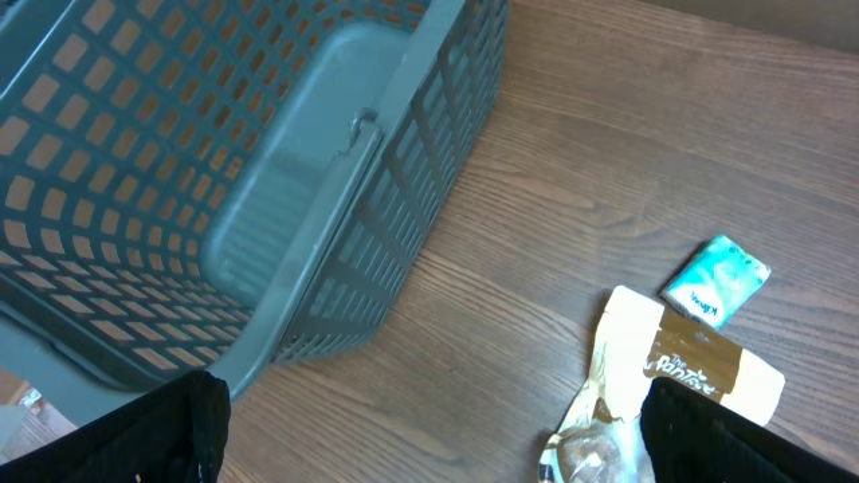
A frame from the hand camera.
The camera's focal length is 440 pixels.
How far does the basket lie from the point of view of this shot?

Close to 468 mm.

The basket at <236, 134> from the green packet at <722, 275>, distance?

My estimate is 495 mm.

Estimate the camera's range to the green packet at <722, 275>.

378 mm, roughly.

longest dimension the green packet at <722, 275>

I make the green packet at <722, 275> about 77 mm.

